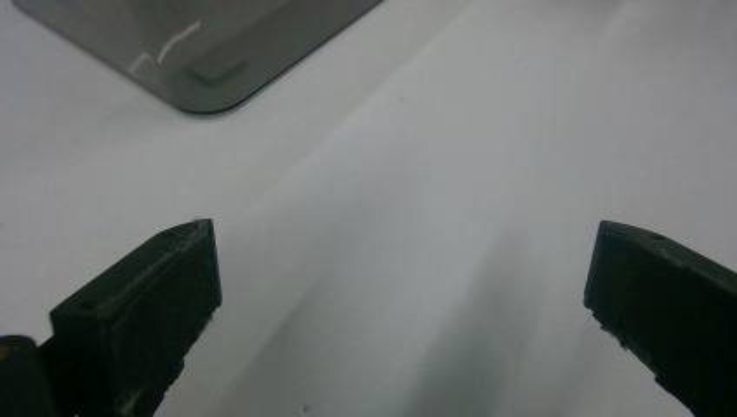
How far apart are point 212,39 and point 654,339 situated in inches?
8.54

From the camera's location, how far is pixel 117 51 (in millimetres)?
188

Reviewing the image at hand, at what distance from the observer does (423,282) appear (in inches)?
5.19

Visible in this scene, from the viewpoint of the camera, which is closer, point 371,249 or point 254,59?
point 371,249

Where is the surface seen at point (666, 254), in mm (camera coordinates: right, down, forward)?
(55, 8, 69)

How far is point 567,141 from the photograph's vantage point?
0.171 meters

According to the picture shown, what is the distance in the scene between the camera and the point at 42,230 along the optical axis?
0.134 m

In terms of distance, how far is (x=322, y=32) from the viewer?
204 mm

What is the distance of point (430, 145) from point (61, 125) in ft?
0.521

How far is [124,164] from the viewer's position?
152 mm

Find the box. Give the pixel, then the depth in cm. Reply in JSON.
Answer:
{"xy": [200, 52], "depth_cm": 18.9}

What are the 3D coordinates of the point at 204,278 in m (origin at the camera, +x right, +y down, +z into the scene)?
(-0.034, 0.015, 0.078)

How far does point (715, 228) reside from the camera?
0.150m

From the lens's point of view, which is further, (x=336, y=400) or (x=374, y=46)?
(x=374, y=46)

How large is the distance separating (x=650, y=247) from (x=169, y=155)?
0.532 ft

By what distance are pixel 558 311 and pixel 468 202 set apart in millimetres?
51

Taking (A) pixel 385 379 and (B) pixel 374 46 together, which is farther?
(B) pixel 374 46

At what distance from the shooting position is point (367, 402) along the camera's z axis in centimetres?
11.1
